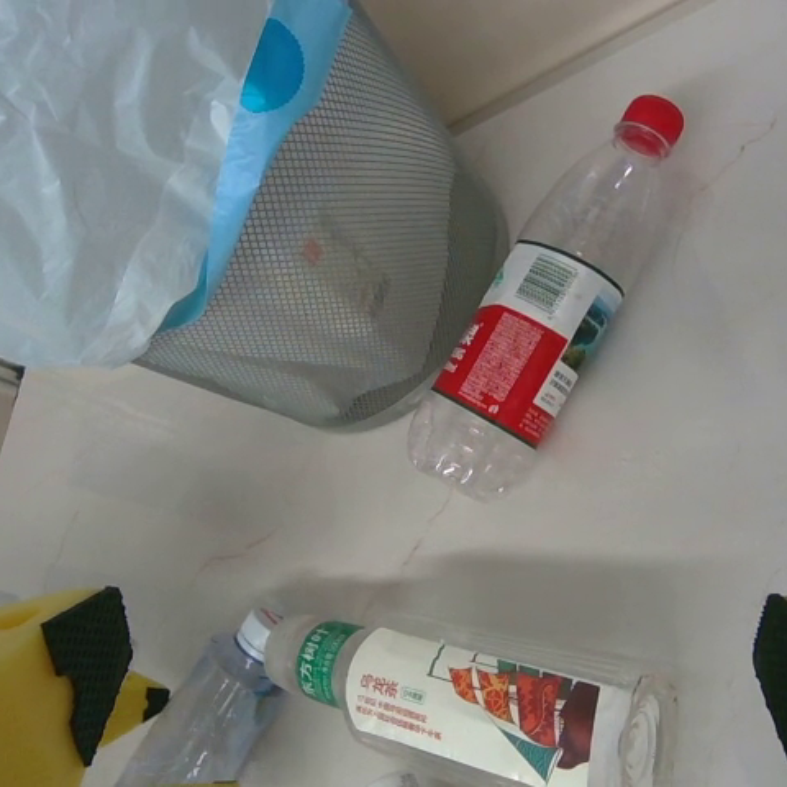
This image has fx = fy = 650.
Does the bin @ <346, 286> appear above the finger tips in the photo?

yes

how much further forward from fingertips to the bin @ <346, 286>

235 mm

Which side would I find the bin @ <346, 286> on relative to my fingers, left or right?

left

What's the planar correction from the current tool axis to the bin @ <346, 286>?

left by 46 mm, then down by 22 mm

